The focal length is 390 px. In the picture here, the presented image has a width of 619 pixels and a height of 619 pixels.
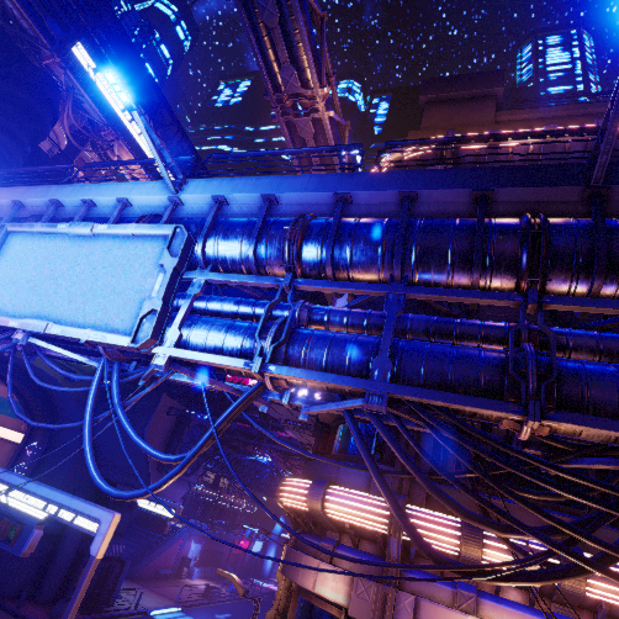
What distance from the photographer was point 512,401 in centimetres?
697

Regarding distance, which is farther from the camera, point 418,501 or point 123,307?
point 418,501

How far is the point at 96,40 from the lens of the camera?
40143 mm

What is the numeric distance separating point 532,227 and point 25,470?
33711 mm

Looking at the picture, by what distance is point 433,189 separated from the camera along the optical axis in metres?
8.45

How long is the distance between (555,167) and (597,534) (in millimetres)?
7794

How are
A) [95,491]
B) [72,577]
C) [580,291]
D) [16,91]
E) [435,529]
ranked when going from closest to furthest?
[580,291]
[435,529]
[16,91]
[72,577]
[95,491]

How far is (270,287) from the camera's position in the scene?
34.1 feet

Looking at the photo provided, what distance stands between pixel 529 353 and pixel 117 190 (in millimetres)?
11838

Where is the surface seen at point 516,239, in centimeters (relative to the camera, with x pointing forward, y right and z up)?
(764, 397, 136)

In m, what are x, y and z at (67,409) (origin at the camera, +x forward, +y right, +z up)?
(27.29, -16.82, -6.90)

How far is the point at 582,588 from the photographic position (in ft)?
26.2

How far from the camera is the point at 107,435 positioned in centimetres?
2787

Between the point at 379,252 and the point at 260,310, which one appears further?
the point at 260,310

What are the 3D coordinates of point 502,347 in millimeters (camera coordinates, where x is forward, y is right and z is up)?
(8282, 3981, -757)

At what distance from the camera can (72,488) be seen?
2725 cm

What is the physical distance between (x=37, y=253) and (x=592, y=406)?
1347cm

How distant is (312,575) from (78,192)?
42.9ft

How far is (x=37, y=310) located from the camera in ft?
33.1

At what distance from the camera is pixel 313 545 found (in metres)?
7.11

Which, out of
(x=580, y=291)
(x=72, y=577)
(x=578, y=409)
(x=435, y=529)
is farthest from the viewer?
(x=72, y=577)

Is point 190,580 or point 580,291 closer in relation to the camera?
point 580,291

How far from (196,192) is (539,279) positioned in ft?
28.1
